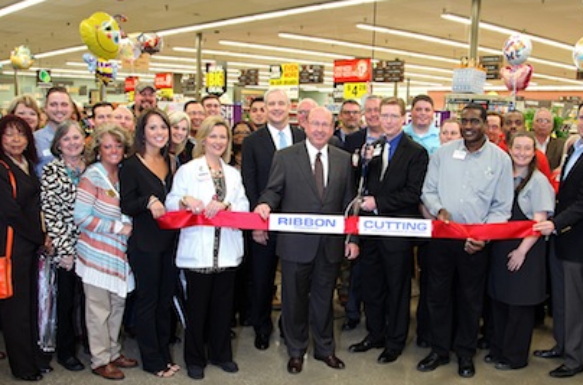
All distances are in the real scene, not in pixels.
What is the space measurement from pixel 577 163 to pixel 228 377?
261cm

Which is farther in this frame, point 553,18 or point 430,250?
point 553,18

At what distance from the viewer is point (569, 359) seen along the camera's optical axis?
3868mm

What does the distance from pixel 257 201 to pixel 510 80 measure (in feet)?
17.5

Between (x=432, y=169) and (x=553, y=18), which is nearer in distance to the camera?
(x=432, y=169)

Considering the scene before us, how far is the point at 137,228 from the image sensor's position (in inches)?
140

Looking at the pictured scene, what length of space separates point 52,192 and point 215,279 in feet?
3.55

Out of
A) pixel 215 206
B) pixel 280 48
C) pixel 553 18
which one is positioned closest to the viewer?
pixel 215 206

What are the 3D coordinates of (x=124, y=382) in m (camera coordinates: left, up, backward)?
(1.02, -1.17, -3.62)

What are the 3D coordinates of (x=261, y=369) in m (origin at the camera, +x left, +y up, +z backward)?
(0.20, -1.17, -3.87)

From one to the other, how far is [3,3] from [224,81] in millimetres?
4998

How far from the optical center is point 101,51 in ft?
27.1

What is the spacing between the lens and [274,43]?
17.3m

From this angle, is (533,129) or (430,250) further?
(533,129)

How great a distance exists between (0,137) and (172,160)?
99 centimetres

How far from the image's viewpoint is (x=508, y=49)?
8.35 meters

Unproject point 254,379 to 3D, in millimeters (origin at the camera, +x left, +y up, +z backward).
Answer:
(233, -1187, -3708)

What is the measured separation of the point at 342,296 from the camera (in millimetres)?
5508

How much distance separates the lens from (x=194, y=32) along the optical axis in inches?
619

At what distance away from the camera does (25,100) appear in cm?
436

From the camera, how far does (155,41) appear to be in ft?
37.8

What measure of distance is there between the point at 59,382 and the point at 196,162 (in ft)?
5.20

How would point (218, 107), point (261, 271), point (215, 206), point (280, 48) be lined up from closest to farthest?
point (215, 206)
point (261, 271)
point (218, 107)
point (280, 48)
